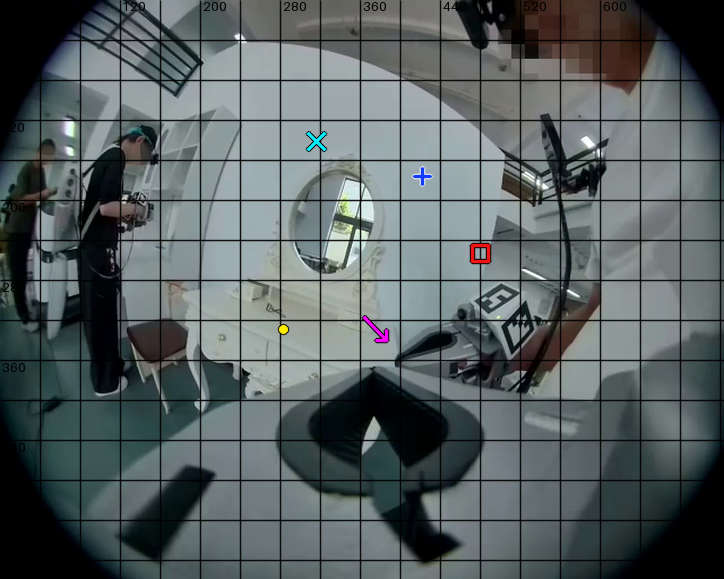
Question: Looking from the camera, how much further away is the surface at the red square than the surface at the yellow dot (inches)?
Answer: Around 12.3 in.

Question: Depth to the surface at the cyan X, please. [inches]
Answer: Around 35.0 in.

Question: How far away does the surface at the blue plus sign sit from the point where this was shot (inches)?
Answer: Around 35.9 in.

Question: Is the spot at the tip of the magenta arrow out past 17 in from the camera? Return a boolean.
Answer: True

